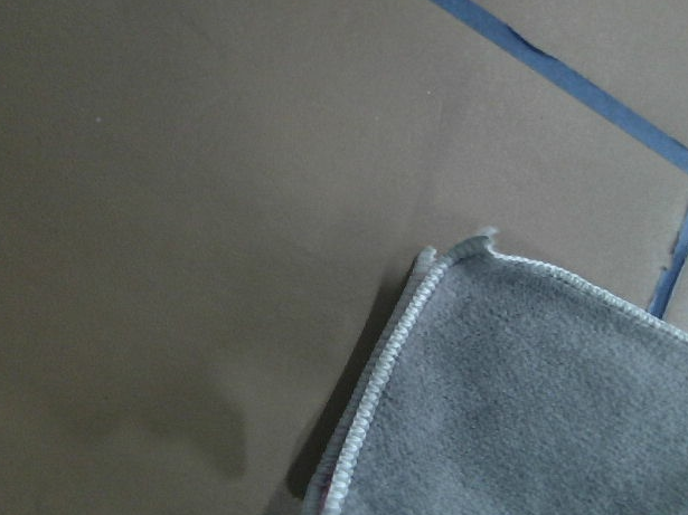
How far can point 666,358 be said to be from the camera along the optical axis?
216 millimetres

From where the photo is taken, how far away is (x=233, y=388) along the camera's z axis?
18.0cm

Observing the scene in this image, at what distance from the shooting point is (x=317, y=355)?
18.7 centimetres

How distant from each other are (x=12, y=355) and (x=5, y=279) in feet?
0.08

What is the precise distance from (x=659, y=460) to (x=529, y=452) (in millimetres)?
60

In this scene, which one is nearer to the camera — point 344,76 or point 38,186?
point 38,186

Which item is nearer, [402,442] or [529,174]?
[402,442]

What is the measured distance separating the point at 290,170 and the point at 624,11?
16.2cm

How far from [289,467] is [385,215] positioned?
97 mm

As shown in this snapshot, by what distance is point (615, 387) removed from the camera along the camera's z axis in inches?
8.21

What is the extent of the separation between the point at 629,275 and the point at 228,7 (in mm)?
189

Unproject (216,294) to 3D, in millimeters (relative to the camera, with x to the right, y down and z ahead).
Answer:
(-44, 13, 180)

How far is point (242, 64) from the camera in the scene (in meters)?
0.19

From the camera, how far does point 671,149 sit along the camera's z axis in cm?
22.4

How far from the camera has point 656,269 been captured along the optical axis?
22.0 cm

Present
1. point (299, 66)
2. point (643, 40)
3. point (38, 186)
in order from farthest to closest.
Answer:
point (643, 40), point (299, 66), point (38, 186)

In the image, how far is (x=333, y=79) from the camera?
7.58 inches

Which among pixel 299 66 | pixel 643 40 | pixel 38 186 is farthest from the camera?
pixel 643 40

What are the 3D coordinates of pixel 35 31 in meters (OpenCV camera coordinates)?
(-0.101, -0.074, 0.171)

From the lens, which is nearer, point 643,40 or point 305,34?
point 305,34

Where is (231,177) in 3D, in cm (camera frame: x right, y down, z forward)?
(-4.0, -2.8, 18.3)

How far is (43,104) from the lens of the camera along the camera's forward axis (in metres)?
0.17
